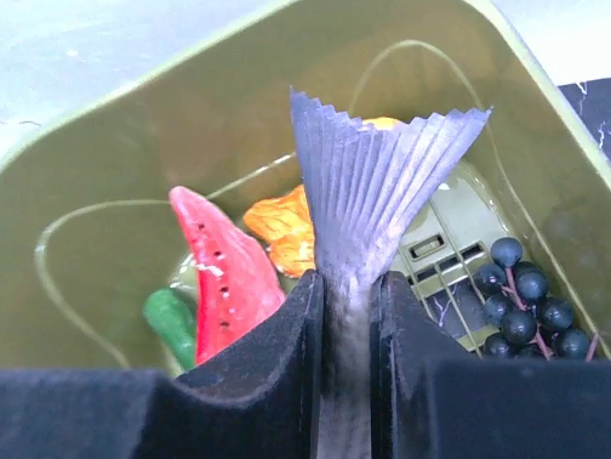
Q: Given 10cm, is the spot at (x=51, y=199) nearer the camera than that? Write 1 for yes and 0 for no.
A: 0
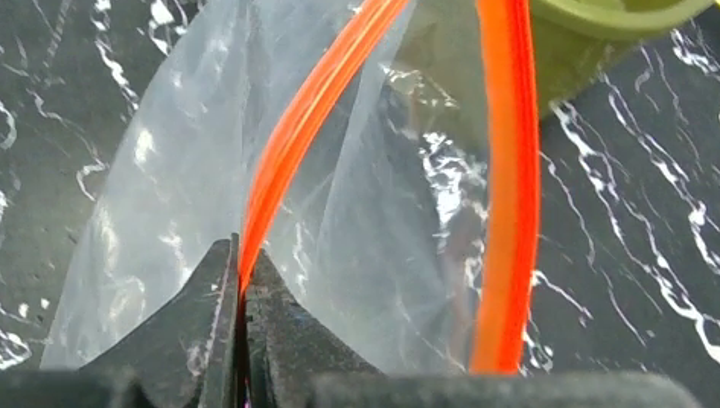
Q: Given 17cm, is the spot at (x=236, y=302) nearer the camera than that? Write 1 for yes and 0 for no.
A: 1
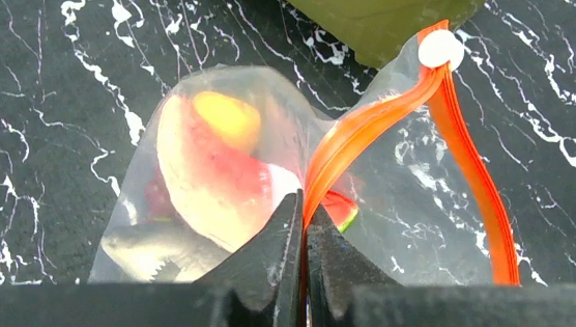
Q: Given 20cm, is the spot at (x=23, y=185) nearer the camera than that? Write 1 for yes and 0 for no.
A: 0
